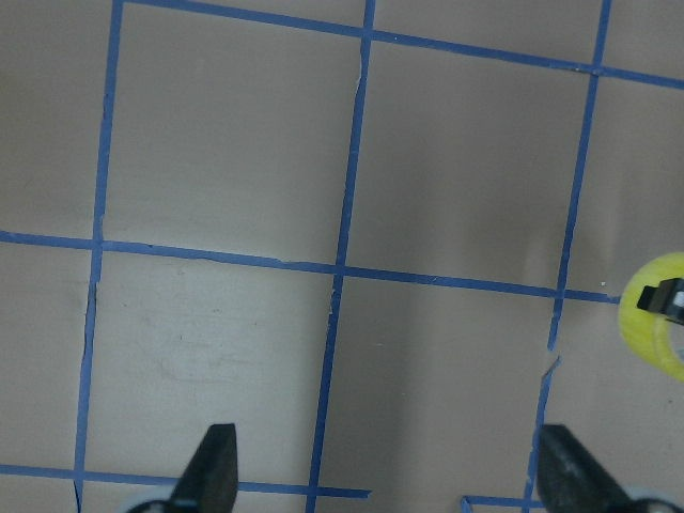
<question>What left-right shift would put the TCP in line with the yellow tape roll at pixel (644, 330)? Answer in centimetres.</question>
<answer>Right: 21.4 cm.</answer>
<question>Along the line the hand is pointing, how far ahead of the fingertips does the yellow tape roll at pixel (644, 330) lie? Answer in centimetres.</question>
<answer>Roughly 21.1 cm.</answer>
